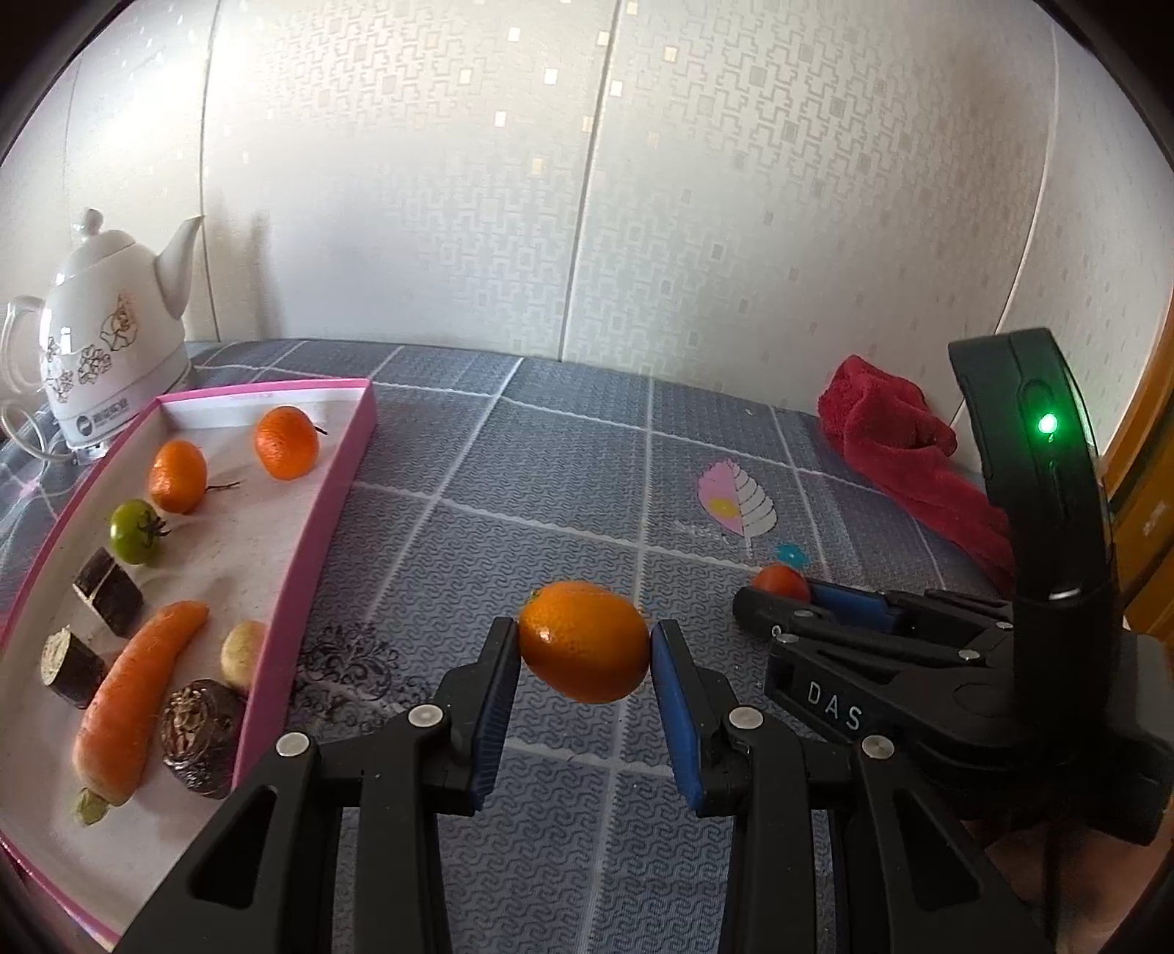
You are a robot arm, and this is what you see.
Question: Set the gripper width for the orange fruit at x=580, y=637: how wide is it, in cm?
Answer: 3.7 cm

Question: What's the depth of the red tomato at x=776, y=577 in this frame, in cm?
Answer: 18.2 cm

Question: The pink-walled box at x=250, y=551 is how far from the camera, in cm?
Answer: 17.3 cm

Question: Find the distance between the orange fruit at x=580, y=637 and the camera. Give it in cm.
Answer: 11.2 cm

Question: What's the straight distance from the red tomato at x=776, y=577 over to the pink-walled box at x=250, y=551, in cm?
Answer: 24.4 cm

